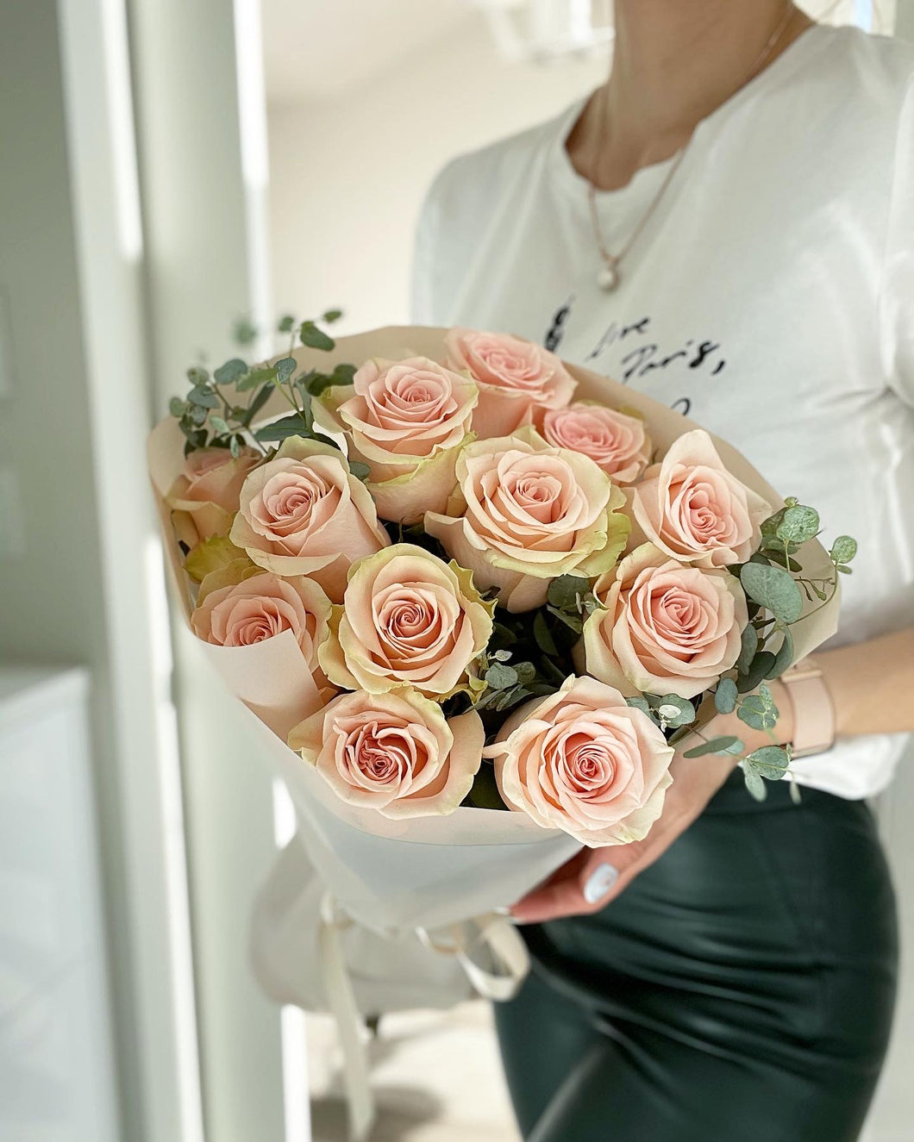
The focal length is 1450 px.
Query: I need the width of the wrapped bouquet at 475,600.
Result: 269 mm
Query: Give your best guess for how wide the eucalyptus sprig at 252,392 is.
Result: 81 mm
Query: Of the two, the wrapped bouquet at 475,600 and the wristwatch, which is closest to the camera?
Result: the wrapped bouquet
